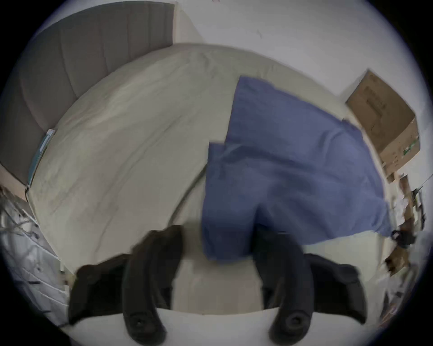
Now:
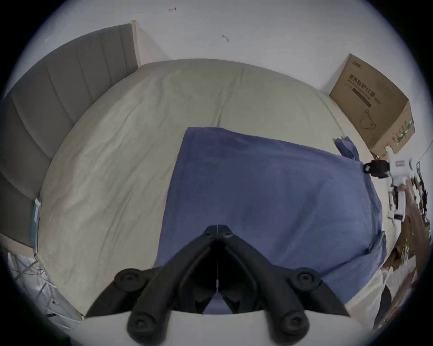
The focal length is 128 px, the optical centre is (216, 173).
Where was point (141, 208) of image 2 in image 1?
[198, 122]
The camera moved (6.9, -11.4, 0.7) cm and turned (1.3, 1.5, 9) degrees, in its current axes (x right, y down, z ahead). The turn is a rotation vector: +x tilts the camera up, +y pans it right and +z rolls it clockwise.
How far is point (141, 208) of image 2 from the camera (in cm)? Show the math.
Match in image 1: (198, 122)
Lens distortion: too large to triangulate
Depth by eye ≈ 16.2 cm
